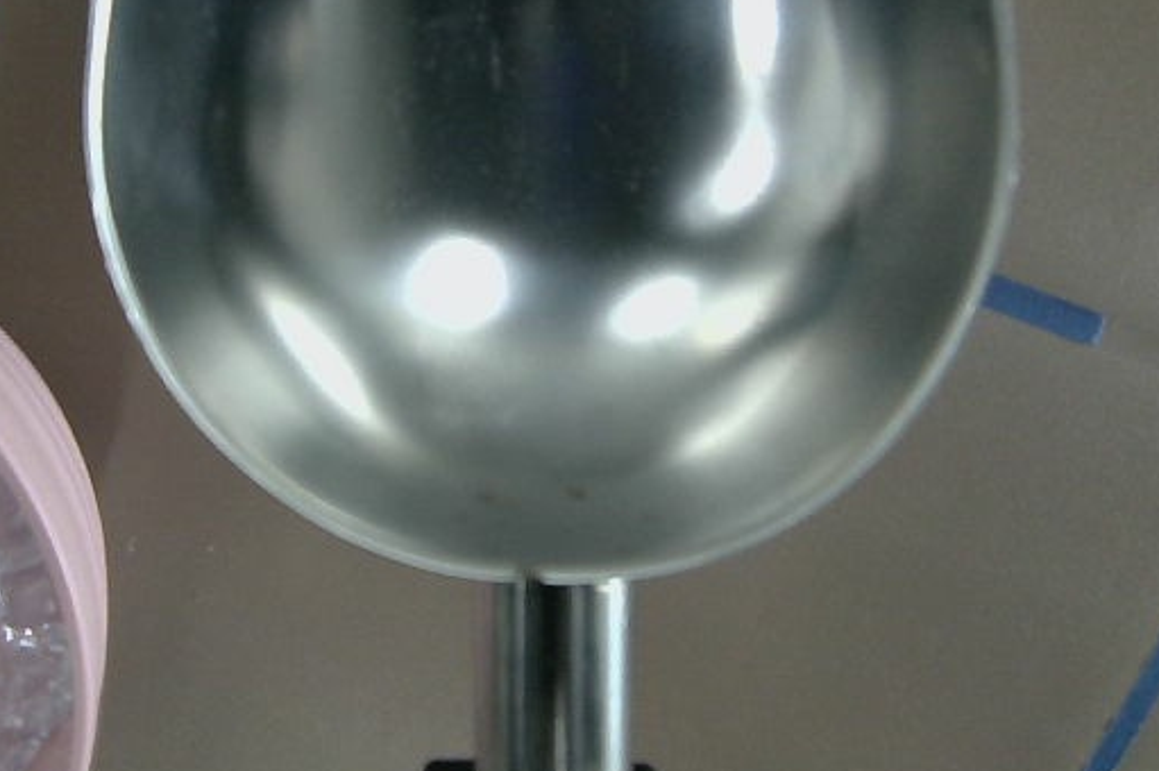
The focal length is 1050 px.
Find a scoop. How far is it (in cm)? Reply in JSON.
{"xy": [552, 248], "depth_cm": 14.4}
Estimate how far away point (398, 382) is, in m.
0.130
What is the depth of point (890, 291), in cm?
13.3
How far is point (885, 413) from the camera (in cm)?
12.1
